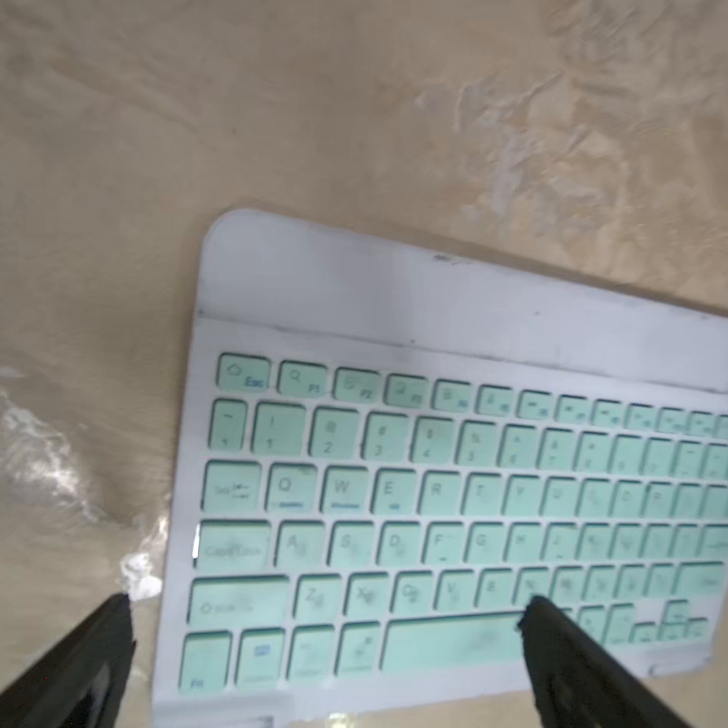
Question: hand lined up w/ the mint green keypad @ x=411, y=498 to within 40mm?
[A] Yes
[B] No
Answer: A

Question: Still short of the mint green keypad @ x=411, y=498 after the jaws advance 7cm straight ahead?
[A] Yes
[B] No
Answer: B

